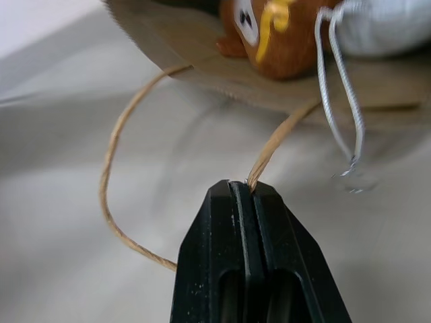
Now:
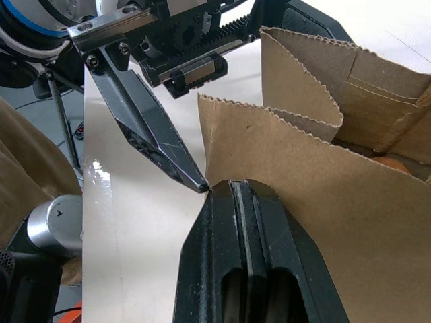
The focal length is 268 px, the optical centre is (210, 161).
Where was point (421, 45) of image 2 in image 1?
out of view
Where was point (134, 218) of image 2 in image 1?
[60, 215]
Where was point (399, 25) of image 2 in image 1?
out of view
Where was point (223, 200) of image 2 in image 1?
on the gripper
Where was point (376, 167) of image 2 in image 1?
moved
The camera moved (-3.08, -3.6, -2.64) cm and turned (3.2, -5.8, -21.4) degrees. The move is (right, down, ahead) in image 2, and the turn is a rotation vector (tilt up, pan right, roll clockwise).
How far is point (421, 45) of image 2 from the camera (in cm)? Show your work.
Same point in image 1: out of view, so can't triangulate
Depth by eye ≈ 30.0 cm
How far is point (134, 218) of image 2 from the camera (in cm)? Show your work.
Same point in image 1: (60, 215)
Lens distortion: small
With the camera's turn undone = (60, 215) rotated by (-3.2, 5.8, 21.4) degrees = (81, 176)
Shift in x = 81 − 134 = -53 px
Pixels from centre = 81 − 210 = -129 px
Depth = (focal length × move right − pixels from centre × move ahead) ÷ shift = (268 × (-3.08) − (-129) × (-2.64)) ÷ (-53) = (-825.44 − 340.56) ÷ (-53) = -1166 ÷ (-53) = 22.0 cm
